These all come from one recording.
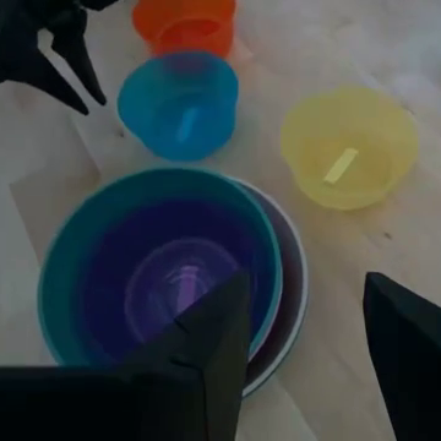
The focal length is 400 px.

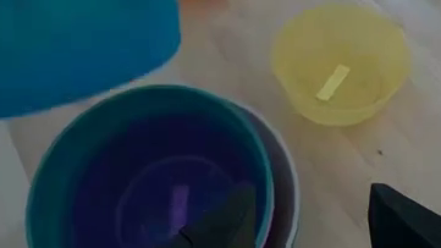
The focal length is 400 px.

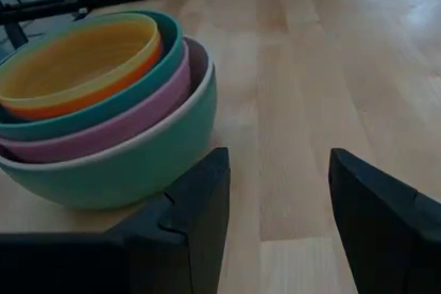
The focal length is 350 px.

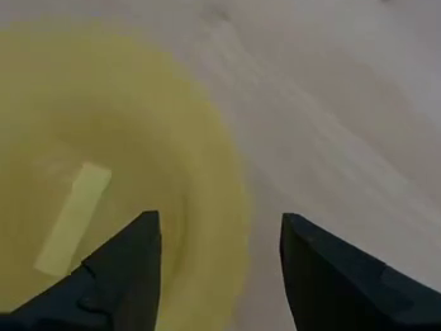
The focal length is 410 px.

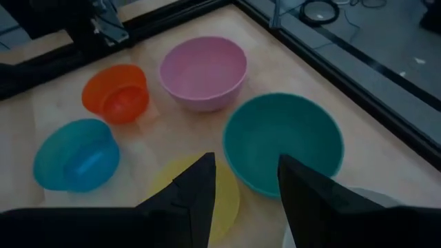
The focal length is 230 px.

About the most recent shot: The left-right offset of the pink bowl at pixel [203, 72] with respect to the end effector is 4.7 centimeters left.
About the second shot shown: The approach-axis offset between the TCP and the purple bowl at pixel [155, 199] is 16.4 centimeters.
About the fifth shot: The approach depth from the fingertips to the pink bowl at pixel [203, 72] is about 34.4 centimeters.
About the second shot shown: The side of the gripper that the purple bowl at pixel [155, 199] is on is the left.
